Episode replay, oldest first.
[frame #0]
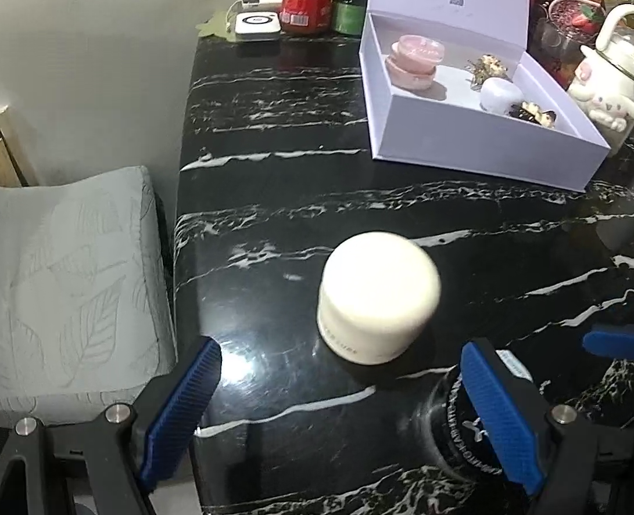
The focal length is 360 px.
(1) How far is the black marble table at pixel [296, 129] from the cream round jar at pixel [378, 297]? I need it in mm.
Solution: approx. 195 mm
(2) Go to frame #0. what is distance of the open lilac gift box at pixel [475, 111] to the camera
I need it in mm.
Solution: approx. 228 mm
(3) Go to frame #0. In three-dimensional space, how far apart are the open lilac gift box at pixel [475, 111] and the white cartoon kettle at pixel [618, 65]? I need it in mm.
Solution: approx. 222 mm
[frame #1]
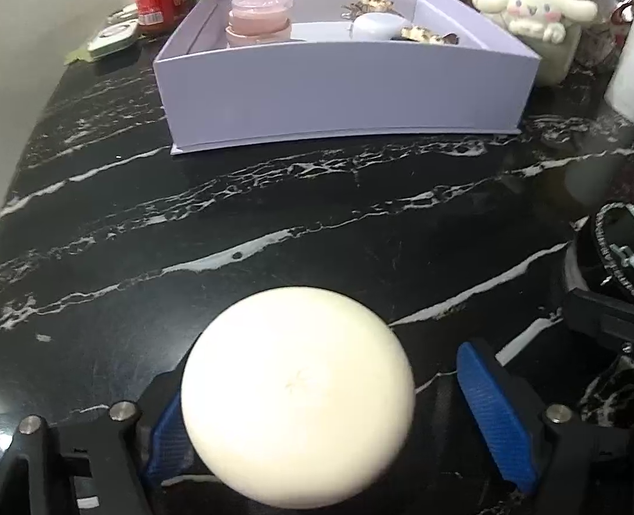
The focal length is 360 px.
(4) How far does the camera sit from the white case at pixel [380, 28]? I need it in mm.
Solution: approx. 229 mm
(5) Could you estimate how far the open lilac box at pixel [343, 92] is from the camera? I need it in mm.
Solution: approx. 174 mm
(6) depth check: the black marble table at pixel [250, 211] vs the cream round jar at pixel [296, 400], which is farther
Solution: the black marble table
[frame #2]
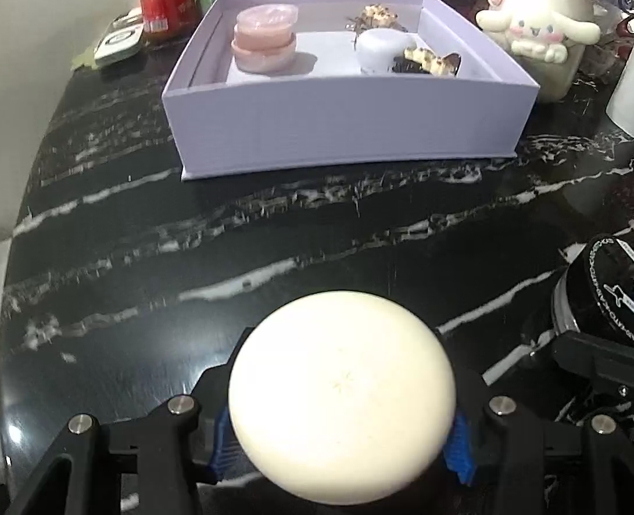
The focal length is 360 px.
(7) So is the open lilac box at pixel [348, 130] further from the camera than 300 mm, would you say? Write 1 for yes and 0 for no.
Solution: 0
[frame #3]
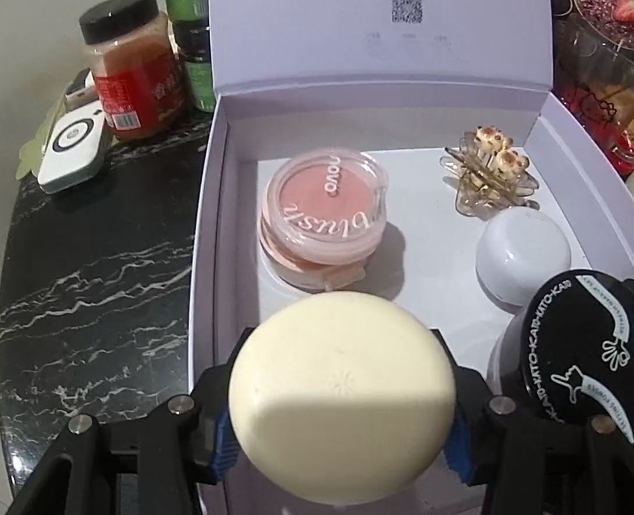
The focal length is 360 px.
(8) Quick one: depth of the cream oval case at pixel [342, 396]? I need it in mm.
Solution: approx. 71 mm
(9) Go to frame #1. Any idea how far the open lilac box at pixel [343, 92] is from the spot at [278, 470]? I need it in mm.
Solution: approx. 172 mm
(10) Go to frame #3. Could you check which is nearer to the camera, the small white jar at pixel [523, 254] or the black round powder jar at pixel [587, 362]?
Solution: the black round powder jar
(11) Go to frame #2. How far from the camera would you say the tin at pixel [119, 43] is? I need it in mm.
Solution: approx. 323 mm
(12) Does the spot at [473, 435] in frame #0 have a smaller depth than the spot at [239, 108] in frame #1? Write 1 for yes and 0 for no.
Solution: 1
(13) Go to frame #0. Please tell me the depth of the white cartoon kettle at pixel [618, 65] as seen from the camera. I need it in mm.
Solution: approx. 234 mm
